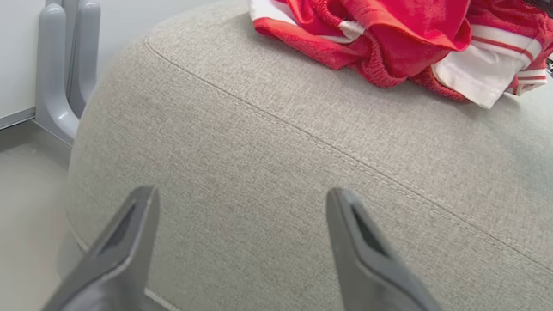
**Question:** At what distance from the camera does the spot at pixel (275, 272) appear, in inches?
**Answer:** Approximately 12.8 inches.

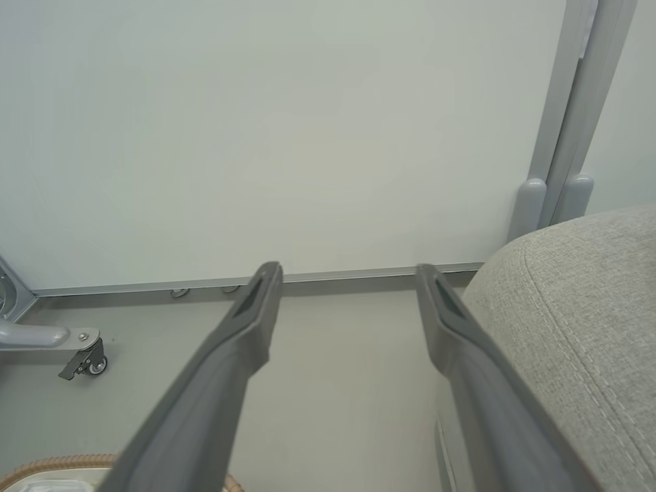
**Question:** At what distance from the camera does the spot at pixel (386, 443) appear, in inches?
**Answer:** Approximately 17.4 inches.

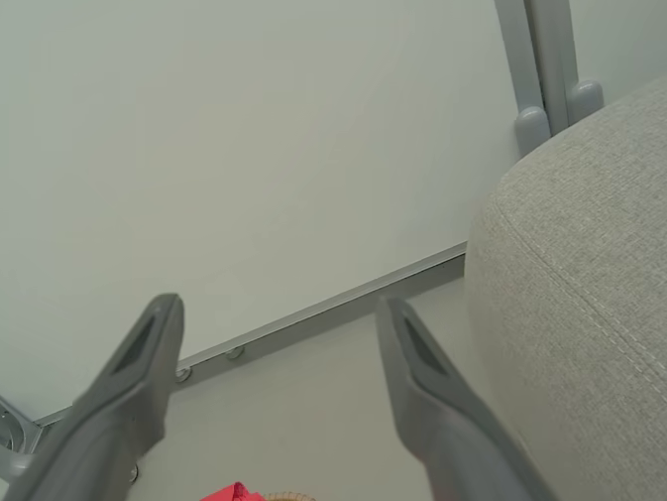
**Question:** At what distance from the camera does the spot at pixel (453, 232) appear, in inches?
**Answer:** Approximately 29.2 inches.

